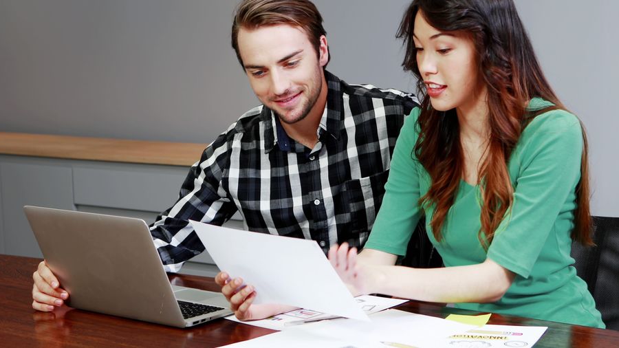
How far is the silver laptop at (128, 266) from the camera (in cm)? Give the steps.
Opposite edges: (24, 208), (231, 313)
Physical size ≈ 43.3 cm
Apparent size = √((231 - 24)² + (313 - 208)²) = 232 px
Focal length ≈ 790 px
Depth = focal length · physical size / apparent size = 790 · 43.3 / 232 = 147.4 cm
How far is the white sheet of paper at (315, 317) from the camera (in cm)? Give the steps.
Opposite edges: (245, 324), (405, 299)
Physical size ≈ 29.8 cm
Apparent size = √((405 - 245)² + (324 - 299)²) = 162 px
Depth = focal length · physical size / apparent size = 790 · 29.8 / 162 = 145.3 cm
